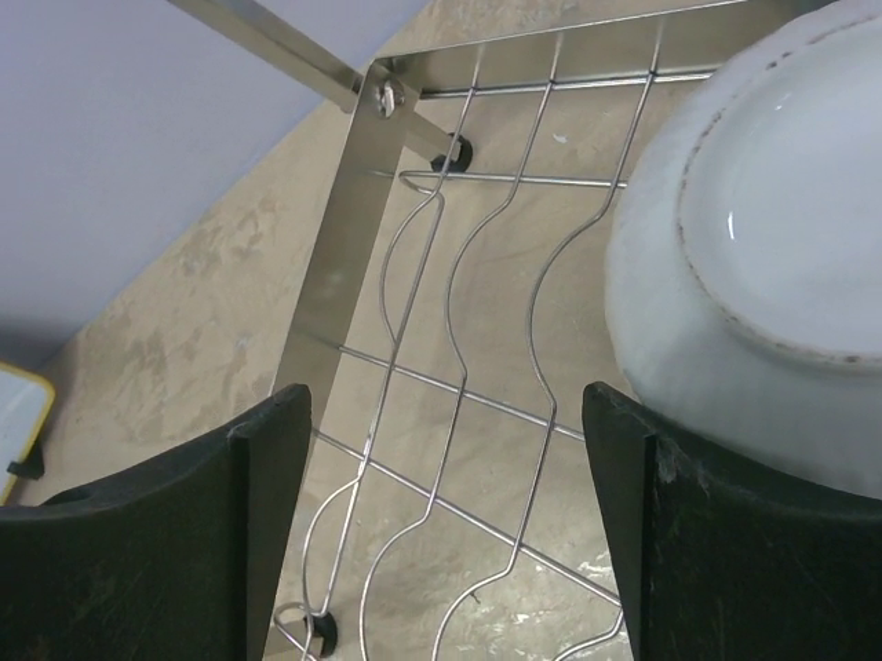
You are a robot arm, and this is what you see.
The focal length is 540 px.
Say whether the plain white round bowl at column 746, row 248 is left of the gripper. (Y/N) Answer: N
